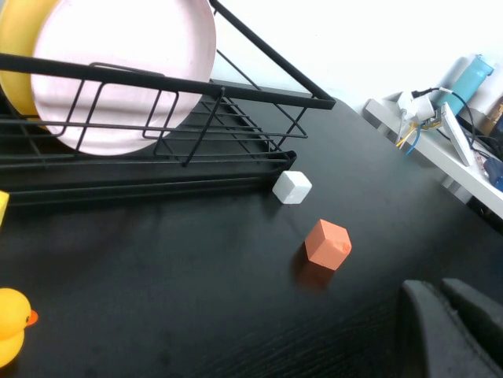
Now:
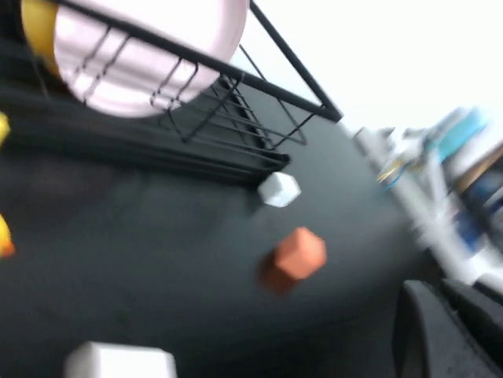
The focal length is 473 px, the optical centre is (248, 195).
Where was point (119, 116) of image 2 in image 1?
[117, 156]
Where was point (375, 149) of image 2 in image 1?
[387, 117]
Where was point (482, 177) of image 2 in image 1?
[500, 120]
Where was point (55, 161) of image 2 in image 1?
[63, 216]
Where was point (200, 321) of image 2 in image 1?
[242, 338]
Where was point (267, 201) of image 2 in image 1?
[284, 201]
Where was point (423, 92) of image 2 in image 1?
[419, 50]
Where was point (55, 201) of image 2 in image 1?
[71, 256]
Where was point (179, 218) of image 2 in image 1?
[198, 240]
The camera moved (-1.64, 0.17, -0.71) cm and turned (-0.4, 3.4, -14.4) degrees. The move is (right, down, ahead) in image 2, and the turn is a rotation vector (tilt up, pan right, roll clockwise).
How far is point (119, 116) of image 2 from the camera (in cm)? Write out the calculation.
In image 1: (117, 156)
Lens distortion: small
With the camera's turn undone = (117, 156) rotated by (0.4, -3.4, 14.4) degrees = (101, 116)
Disparity in x = 101 - 119 = -18 px
Pixels from centre = 101 - 248 = -147 px
Depth = (focal length × move right - pixels from centre × move ahead) / disparity = (473 × (-1.64) - (-147) × (-0.71)) / (-18) = (-775.72 - 104.37) / (-18) = -880.09 / (-18) = 48.9 cm
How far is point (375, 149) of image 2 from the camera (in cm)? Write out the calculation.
In image 1: (387, 117)
Lens distortion: small
With the camera's turn undone = (387, 117) rotated by (0.4, -3.4, 14.4) degrees = (372, 148)
Disparity in x = 372 - 375 = -3 px, too small to triangulate
Depth by eye ≈ 137.4 cm
